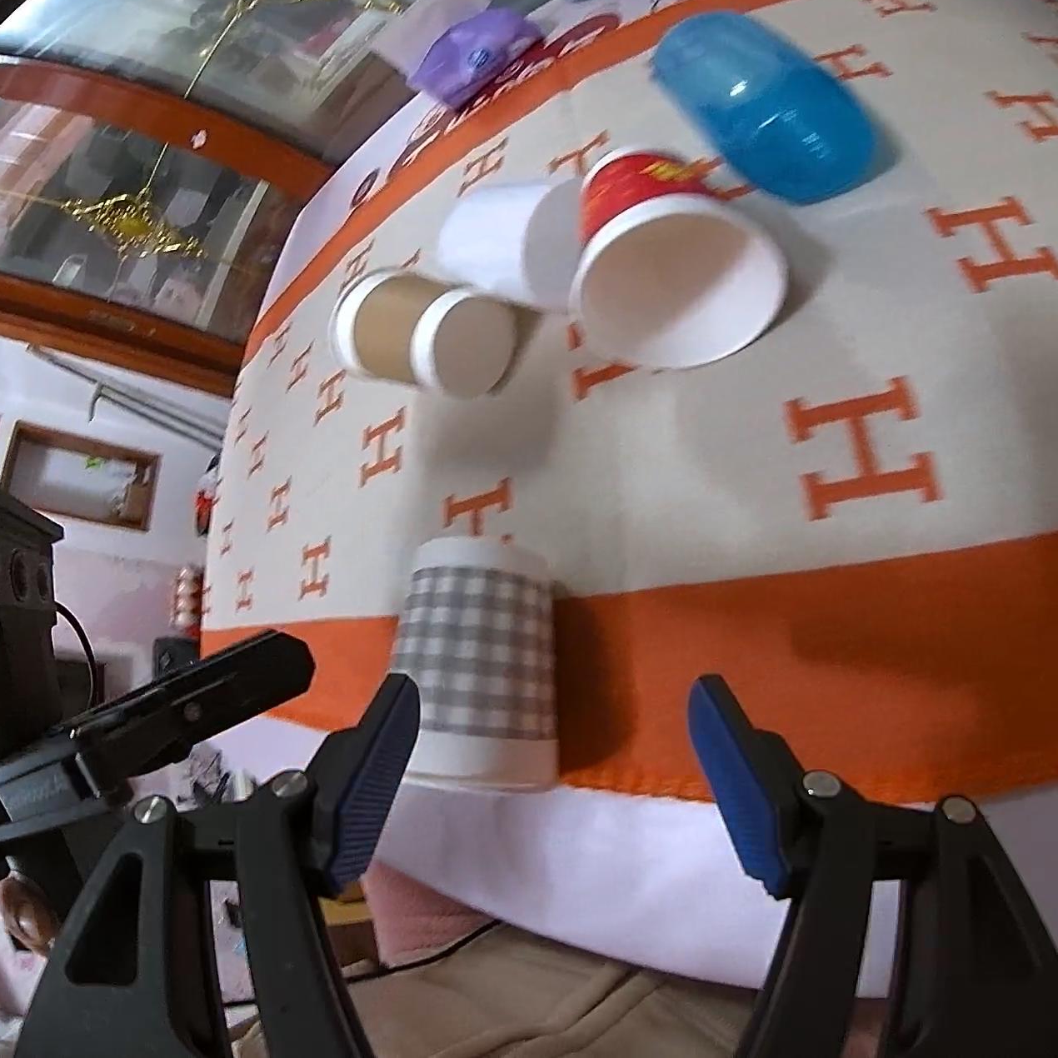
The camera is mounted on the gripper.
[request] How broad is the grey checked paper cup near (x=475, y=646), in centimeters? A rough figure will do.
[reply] ~6 centimeters
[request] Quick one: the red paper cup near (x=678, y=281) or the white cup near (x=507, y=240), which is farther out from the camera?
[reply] the white cup
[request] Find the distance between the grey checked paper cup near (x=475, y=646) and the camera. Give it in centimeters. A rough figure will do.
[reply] ~16 centimeters
